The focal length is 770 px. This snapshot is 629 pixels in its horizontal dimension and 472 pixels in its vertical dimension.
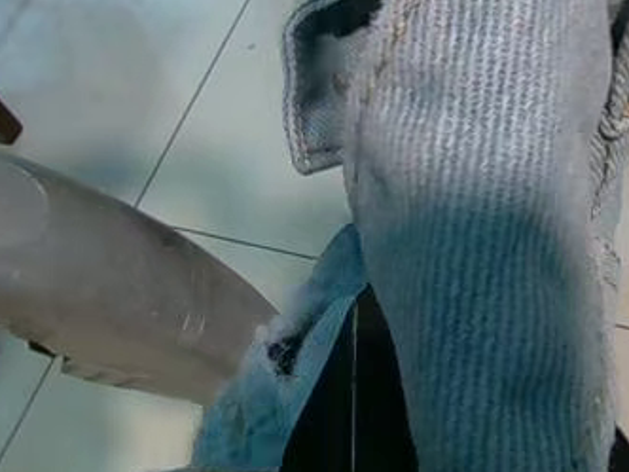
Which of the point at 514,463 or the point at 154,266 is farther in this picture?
the point at 154,266

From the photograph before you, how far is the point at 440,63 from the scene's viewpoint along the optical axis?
6.4cm

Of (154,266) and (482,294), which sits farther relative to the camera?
(154,266)

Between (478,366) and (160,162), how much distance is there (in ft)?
3.630

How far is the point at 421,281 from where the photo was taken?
0.213 ft

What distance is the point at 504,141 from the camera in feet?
0.206

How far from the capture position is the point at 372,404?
0.072 m

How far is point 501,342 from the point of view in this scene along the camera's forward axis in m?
0.062

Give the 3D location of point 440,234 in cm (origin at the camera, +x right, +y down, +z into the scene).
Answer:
(1.1, 0.0, 6.4)

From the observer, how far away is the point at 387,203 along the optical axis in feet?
0.219

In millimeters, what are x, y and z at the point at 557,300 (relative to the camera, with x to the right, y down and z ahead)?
(20, 5, 62)

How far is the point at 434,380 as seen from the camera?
6.4cm

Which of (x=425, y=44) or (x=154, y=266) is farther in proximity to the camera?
(x=154, y=266)

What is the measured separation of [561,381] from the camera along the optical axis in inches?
2.42

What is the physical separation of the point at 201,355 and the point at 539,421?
1.280 feet

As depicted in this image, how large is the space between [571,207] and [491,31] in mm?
17

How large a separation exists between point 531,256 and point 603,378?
0.48 inches

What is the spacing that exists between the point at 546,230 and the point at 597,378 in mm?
13

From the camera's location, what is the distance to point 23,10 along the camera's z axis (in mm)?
1365

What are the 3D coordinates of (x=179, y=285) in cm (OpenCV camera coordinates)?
(-7.2, 2.6, 42.1)
